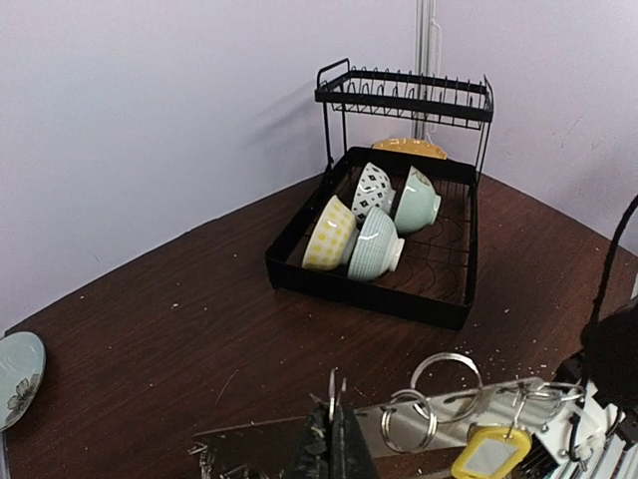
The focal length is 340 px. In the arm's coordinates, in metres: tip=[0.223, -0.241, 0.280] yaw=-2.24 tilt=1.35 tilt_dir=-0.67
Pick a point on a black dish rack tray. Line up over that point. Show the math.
Black dish rack tray: at (460, 107)
Spot straight below the gripper: below the image
Gap right in the image ≈ 0.174 m
Gap up in the image ≈ 0.396 m
Image right, in the arm's axes = (cos(yaw), sin(yaw)) = (cos(-2.24), sin(-2.24)) = (-0.620, -0.784)
Image up, in the arm's axes = (-sin(yaw), cos(yaw)) = (0.784, -0.620)
Move = gap right × image right + gap up × image up = 0.174 × (-0.620, -0.784) + 0.396 × (0.784, -0.620) = (0.203, -0.382) m
New position = tip + move = (0.223, -0.241) + (0.203, -0.382) = (0.426, -0.623) m
Distance to move = √(0.203² + (-0.382)²) = 0.433 m
Lined up before the move (within 0.02 m)? 0.433 ≥ 0.02, so no
